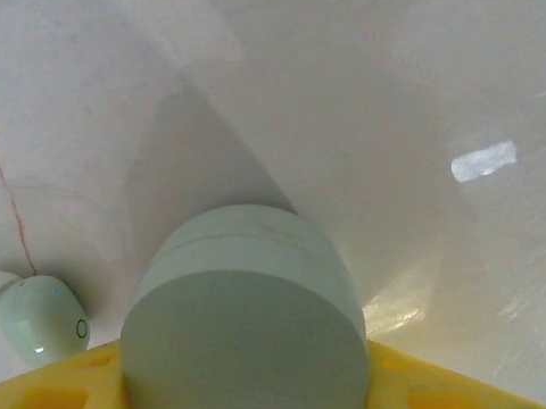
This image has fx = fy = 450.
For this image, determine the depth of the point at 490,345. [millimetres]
Its depth is about 96 millimetres.
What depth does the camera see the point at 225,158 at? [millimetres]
The point at 225,158 sits about 79 millimetres away.
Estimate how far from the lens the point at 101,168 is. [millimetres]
I'd say 82 millimetres.
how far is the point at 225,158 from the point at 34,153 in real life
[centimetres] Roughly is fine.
About 4 centimetres.
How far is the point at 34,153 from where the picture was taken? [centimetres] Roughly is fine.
That's 8 centimetres.
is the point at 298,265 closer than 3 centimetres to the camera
No
